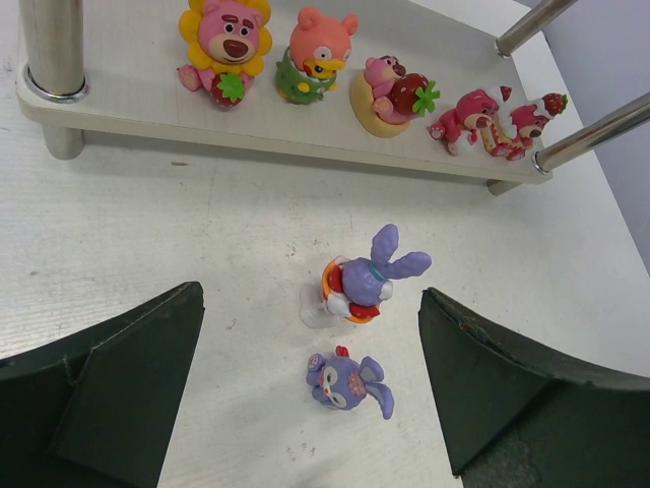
### To stop the lilac bunny at pixel x=367, y=277 from being pushed sideways into the shelf leg at pixel x=53, y=22, which side of the lilac bunny at pixel x=367, y=277 should a stopper go on, right or left, as the camera sees it?
left

### A robot ignoring depth compares the image sizes of the shelf leg at pixel x=53, y=22 and the lilac bunny at pixel x=367, y=277. Would it overestimate or underestimate the true size of the lilac bunny at pixel x=367, y=277 relative to the shelf leg at pixel x=53, y=22?
underestimate

### If x increases rightward in the image, is the image x of the shelf leg at pixel x=53, y=22 minus the image x of the lilac bunny at pixel x=367, y=277 positive or negative?
negative

### If someone denied that the lilac bunny at pixel x=367, y=277 is farther from the camera than the shelf leg at pixel x=53, y=22, would they be right or wrong?
wrong

### Scanning this photo from bottom to top, which of the shelf leg at pixel x=53, y=22 or the lilac bunny at pixel x=367, y=277 do you reach last?
the shelf leg

